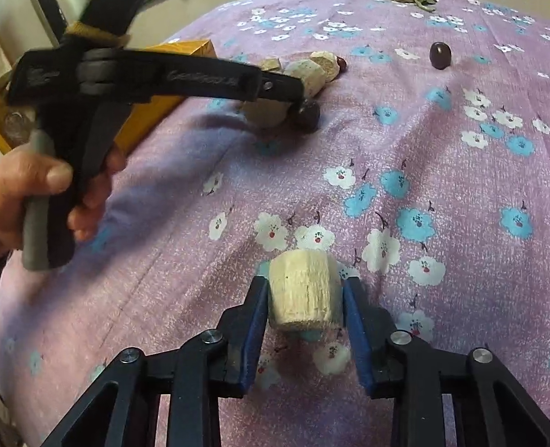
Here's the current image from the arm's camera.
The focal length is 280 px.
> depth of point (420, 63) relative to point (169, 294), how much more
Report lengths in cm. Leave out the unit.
6.2
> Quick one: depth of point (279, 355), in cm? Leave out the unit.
11.6
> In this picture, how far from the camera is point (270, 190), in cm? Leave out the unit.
16.9
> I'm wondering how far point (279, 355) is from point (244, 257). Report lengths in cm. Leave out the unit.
5.5
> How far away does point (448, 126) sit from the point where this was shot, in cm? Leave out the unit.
16.2
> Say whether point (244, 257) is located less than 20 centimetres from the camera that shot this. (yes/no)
yes
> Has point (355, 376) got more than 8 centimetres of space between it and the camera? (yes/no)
yes
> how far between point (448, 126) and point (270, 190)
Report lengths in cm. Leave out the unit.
13.5
